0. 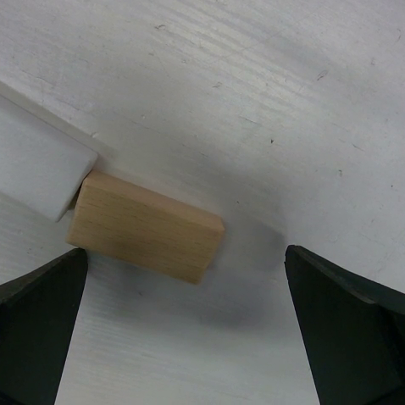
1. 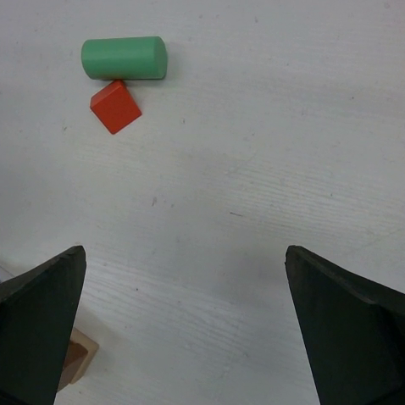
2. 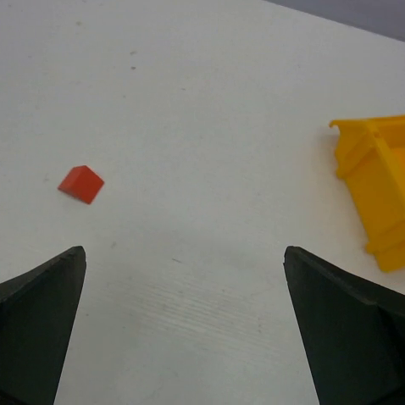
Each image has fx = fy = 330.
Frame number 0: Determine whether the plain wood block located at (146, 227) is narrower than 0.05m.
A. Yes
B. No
A
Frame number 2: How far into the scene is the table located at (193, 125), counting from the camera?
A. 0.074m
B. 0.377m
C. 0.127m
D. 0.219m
B
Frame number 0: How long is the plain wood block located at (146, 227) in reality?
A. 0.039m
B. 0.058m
B
